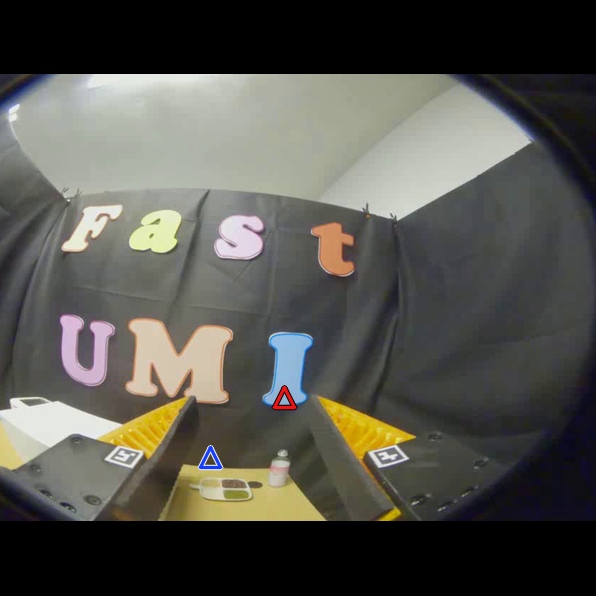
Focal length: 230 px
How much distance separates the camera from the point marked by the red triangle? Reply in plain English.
75.9 centimeters.
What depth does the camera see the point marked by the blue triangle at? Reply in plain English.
It's 60.8 centimeters away.
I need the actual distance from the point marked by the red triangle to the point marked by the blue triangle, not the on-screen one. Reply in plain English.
Approximately 39.3 centimeters.
